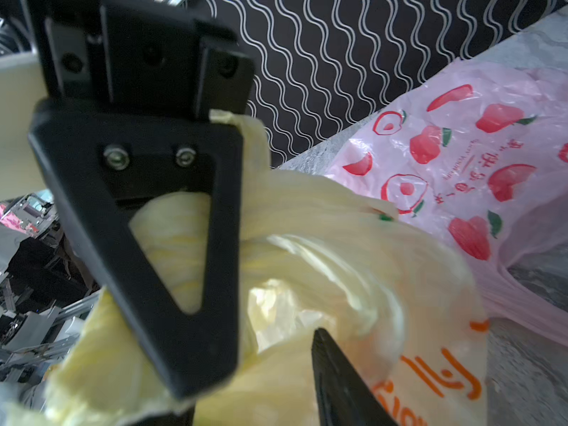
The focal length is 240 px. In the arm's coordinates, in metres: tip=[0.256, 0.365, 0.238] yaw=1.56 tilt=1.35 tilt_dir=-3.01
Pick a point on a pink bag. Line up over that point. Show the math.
Pink bag: pixel (484, 151)
Where the gripper would land: (258, 344)
Gap right in the image: about 0.222 m
Gap up in the image: about 0.245 m
Image right, in the arm's axes = (cos(yaw), sin(yaw)) = (cos(1.56), sin(1.56)) = (0.011, 1.000)
Image up, in the arm's axes = (-sin(yaw), cos(yaw)) = (-1.000, 0.011)
Move = gap right * image right + gap up * image up = 0.222 * (0.011, 1.000) + 0.245 * (-1.000, 0.011) = (-0.243, 0.225) m
Target = tip + move = (0.256, 0.365) + (-0.243, 0.225) = (0.013, 0.590) m
Distance to move = sqrt((-0.243)^2 + 0.225^2) = 0.331 m
Lined up already (within 0.02 m)? 0.331 >= 0.02, so no
